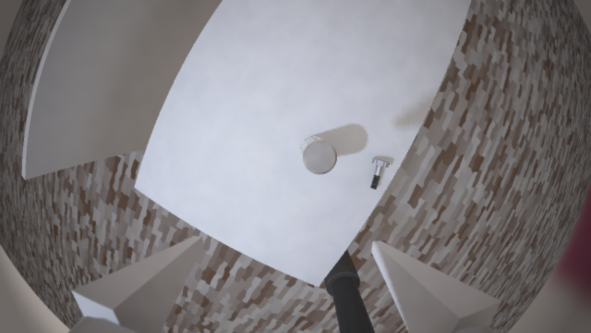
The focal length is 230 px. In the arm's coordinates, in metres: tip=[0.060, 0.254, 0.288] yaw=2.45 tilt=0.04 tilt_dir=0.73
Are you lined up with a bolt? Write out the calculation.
Bolt: pixel (378, 171)
Spot straight below the gripper: (290, 158)
Error right in the picture ≈ 0.182 m
Error up in the picture ≈ -0.016 m
Picture right, in the arm's axes = (cos(yaw), sin(yaw)) = (cos(2.45), sin(2.45)) = (-0.770, 0.638)
Picture up, in the arm's axes = (-sin(yaw), cos(yaw)) = (-0.638, -0.770)
Move = error right · picture right + error up · picture up = 0.182 · (-0.770, 0.638) + (-0.016) · (-0.638, -0.770) = (-0.130, 0.128) m
Goal = tip + move = (0.060, 0.254) + (-0.130, 0.128) = (-0.070, 0.382) m
Distance to move = √((-0.130)² + 0.128²) = 0.182 m
Lined up (within 0.02 m)? 0.182 ≥ 0.02, so no
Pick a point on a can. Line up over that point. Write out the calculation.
Can: pixel (318, 154)
Spot straight below the gripper: (290, 158)
Error right in the picture ≈ 0.041 m
Error up in the picture ≈ 0.027 m
Picture right, in the arm's axes = (cos(yaw), sin(yaw)) = (cos(2.45), sin(2.45)) = (-0.770, 0.638)
Picture up, in the arm's axes = (-sin(yaw), cos(yaw)) = (-0.638, -0.770)
Move = error right · picture right + error up · picture up = 0.041 · (-0.770, 0.638) + 0.027 · (-0.638, -0.770) = (-0.049, 0.005) m
Goal = tip + move = (0.060, 0.254) + (-0.049, 0.005) = (0.011, 0.259) m
Distance to move = √((-0.049)² + 0.005²) = 0.049 m
Lined up already (within 0.02 m)? 0.049 ≥ 0.02, so no
